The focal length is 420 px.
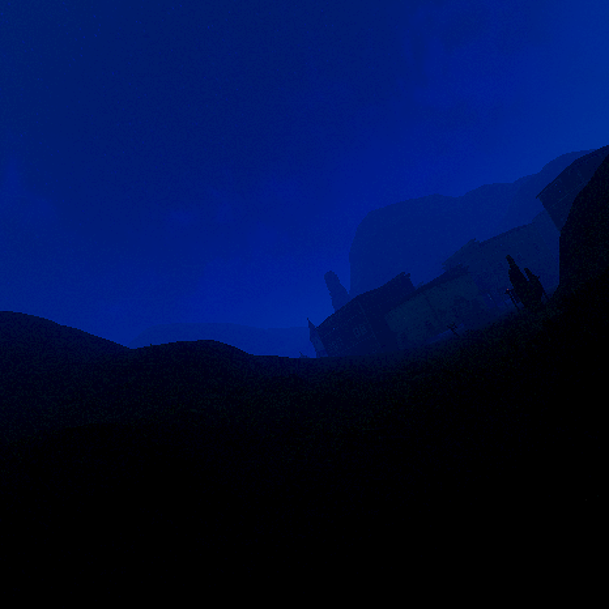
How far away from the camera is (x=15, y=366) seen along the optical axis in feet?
102

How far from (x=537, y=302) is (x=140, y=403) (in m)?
24.6

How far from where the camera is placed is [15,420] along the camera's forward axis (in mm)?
23375

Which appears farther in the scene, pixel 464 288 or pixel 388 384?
pixel 464 288

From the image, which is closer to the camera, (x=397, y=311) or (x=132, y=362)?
(x=132, y=362)

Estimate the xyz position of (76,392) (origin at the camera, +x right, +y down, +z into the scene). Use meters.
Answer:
(-13.77, 5.34, 26.13)

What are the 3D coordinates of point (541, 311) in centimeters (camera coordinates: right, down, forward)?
(1364, 42, 2339)

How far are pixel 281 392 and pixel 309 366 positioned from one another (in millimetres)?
18045

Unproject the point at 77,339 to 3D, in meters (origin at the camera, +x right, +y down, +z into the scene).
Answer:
(-22.00, 3.37, 41.91)

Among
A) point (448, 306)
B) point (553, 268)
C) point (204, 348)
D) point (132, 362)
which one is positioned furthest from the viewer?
point (553, 268)

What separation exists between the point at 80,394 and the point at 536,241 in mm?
73172

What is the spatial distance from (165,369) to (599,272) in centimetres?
2617

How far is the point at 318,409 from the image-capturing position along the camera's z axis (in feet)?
67.4

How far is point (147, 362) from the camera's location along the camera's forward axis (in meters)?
31.0

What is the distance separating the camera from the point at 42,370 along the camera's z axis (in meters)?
30.4

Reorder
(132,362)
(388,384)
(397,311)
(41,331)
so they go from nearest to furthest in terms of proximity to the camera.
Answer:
(388,384) < (132,362) < (41,331) < (397,311)

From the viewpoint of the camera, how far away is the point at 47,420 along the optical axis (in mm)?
23370

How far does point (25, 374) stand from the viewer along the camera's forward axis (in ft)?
94.8

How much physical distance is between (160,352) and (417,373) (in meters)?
19.7

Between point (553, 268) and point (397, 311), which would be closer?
point (397, 311)

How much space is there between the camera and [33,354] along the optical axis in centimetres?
3445

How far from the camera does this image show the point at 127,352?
37343 millimetres

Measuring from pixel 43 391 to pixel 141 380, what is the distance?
562 cm
